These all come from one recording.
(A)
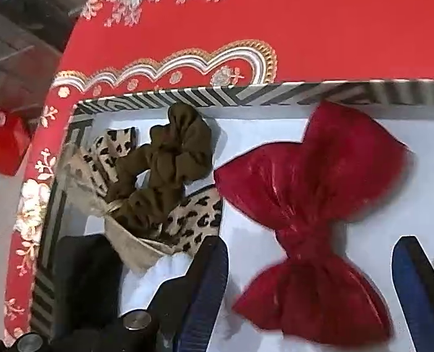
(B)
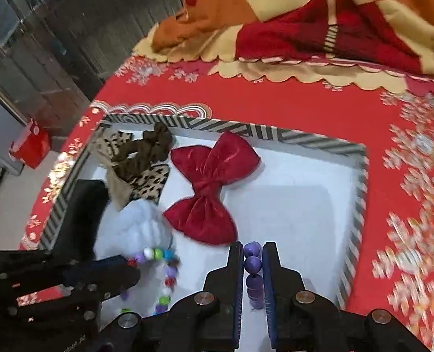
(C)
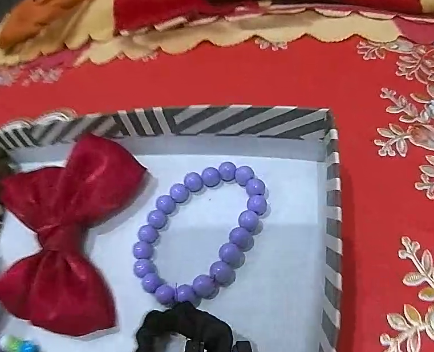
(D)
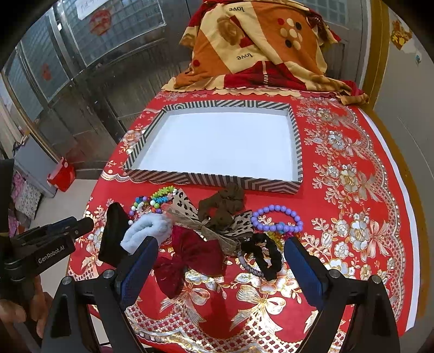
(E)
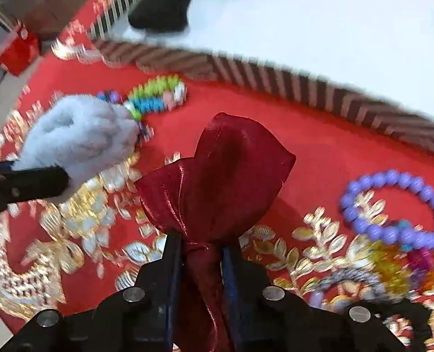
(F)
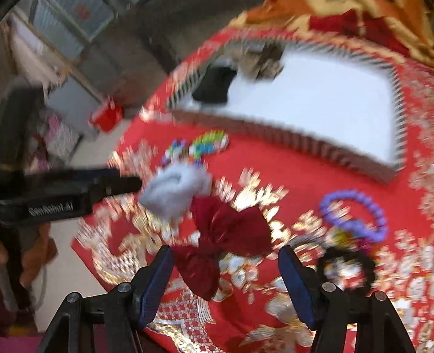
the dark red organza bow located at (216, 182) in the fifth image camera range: 4 in.
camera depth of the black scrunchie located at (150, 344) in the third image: 5 in.
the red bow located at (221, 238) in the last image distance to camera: 7 in.
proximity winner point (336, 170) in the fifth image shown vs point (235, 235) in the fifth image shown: Point (235, 235) in the fifth image shown.
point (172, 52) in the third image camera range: 11 in.
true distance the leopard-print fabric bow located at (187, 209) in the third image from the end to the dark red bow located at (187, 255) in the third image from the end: 3 in.
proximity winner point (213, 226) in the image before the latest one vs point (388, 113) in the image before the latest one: Point (213, 226) in the image before the latest one.
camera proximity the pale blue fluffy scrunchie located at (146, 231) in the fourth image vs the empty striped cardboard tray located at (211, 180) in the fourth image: The pale blue fluffy scrunchie.
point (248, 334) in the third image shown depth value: 5 in.
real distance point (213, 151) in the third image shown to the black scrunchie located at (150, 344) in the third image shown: 4 in.
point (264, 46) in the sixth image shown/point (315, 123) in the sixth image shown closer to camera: Point (315, 123) in the sixth image shown.
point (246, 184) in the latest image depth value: 8 in.
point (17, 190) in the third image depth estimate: 7 in.
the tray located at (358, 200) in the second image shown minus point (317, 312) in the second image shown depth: 4 in.
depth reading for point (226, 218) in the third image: 7 in.
